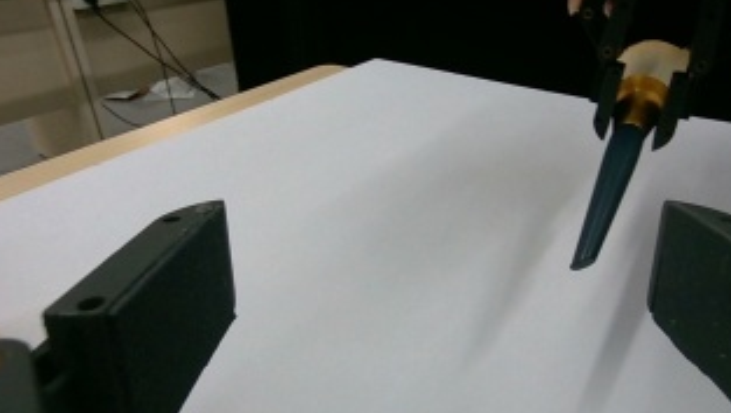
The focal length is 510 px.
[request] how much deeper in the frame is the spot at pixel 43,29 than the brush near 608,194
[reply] 46.5 inches.
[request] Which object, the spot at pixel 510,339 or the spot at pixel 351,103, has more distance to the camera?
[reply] The spot at pixel 351,103.
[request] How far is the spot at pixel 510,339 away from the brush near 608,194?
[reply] 3.4 inches.
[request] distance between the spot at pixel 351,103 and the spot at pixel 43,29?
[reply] 50.2 inches.
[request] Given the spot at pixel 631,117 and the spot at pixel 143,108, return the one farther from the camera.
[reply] The spot at pixel 143,108.
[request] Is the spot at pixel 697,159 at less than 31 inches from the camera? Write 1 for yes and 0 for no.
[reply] 1
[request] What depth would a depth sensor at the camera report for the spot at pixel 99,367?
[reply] 2.6 inches.
